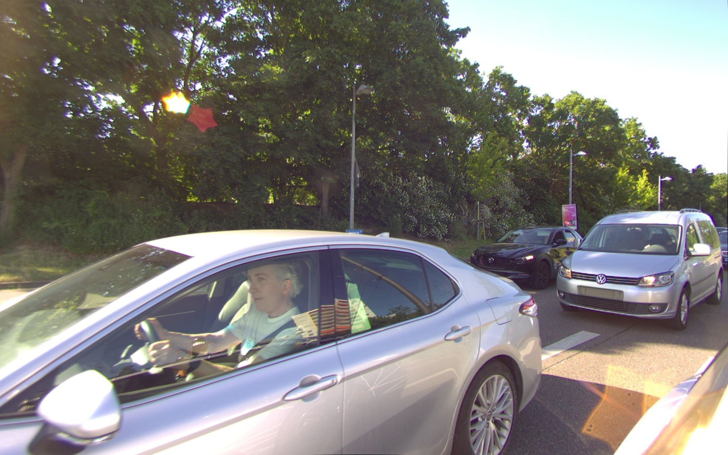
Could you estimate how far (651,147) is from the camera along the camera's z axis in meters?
49.6

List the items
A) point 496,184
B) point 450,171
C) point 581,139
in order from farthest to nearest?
point 581,139
point 496,184
point 450,171

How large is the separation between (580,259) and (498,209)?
70.8 feet

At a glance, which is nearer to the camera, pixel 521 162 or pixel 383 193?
pixel 383 193

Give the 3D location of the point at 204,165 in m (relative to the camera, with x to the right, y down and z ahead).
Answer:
(-4.80, -1.72, 11.70)

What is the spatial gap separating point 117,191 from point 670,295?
1779cm

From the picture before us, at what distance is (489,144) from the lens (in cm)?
2467

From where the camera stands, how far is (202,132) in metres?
11.7

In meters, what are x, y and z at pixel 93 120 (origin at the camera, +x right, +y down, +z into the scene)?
(-9.81, -3.64, 13.88)

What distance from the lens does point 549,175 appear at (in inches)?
1207

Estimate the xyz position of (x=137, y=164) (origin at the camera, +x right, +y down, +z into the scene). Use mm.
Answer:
(-9387, -2374, 15901)

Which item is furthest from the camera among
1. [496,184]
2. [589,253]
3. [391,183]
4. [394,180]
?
[496,184]

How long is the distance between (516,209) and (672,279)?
2279 cm

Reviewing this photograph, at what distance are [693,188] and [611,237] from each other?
52.5 meters

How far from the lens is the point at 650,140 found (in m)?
48.1

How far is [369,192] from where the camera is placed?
19.8 meters

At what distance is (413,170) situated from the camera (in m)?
22.6

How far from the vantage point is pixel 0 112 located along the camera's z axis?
9.29 metres

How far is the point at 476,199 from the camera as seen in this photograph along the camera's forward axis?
25031 millimetres

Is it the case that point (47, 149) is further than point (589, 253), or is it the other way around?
point (47, 149)

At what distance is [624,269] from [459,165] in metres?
21.9

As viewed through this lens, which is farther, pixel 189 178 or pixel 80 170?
pixel 189 178

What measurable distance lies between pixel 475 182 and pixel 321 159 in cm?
1094
